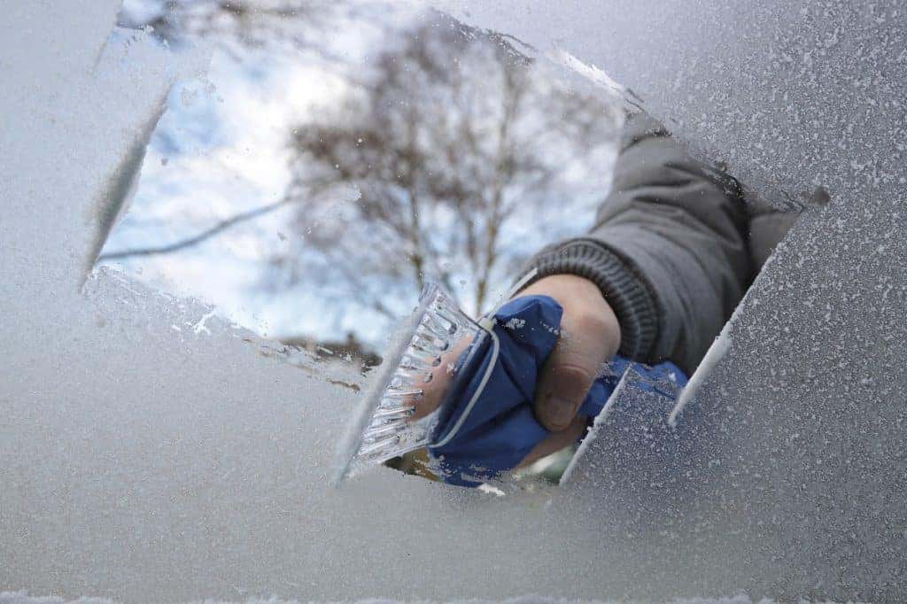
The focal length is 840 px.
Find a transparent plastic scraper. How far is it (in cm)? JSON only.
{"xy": [414, 383], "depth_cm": 48.1}
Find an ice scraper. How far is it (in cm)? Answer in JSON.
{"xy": [469, 390], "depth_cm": 49.0}
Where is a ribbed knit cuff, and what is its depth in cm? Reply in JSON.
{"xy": [610, 287], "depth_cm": 53.5}
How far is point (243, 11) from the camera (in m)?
0.498
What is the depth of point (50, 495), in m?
0.467
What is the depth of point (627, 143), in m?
0.527
